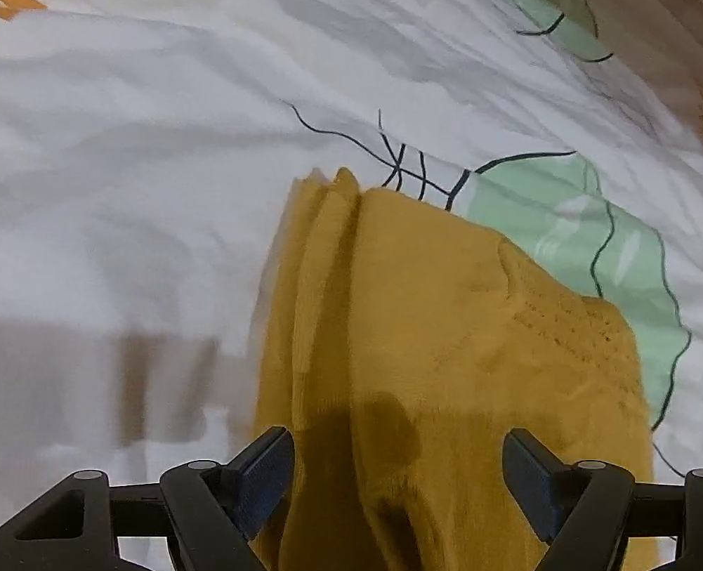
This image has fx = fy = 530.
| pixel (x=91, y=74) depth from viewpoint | 217 millimeters |
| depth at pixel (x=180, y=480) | 94 millimeters |
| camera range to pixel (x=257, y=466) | 115 millimeters |
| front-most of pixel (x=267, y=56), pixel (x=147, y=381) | Pixel (x=147, y=381) |
